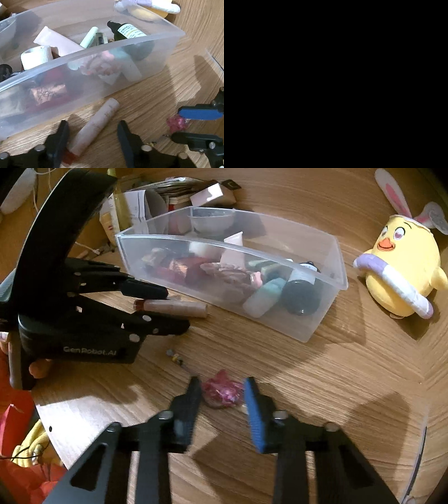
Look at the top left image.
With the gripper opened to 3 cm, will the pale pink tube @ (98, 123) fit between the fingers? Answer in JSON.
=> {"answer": true}
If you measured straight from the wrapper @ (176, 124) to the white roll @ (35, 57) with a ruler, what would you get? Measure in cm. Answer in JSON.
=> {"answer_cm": 18.3}
